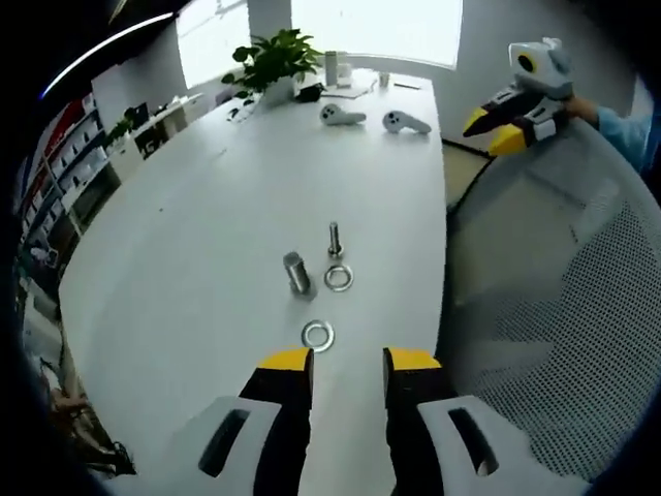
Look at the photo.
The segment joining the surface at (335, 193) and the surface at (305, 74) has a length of 83.4cm.
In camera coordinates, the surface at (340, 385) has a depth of 19.8cm.
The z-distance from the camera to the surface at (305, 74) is 75.5cm.
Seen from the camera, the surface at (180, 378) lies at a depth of 18.7cm.
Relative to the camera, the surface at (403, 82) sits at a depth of 105.7cm.
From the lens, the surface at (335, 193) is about 36.6cm away.
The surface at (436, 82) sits 158.8cm from the camera.
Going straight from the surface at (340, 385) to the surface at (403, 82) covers 154.9cm.
